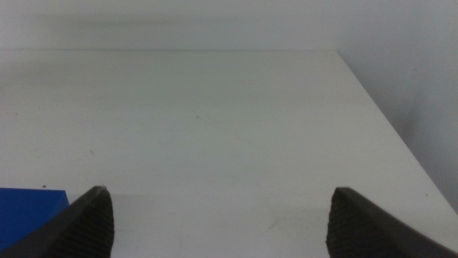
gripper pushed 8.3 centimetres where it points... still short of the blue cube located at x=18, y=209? Yes
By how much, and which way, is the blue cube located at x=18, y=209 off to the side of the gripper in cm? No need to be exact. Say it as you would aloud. Thirteen centimetres to the left
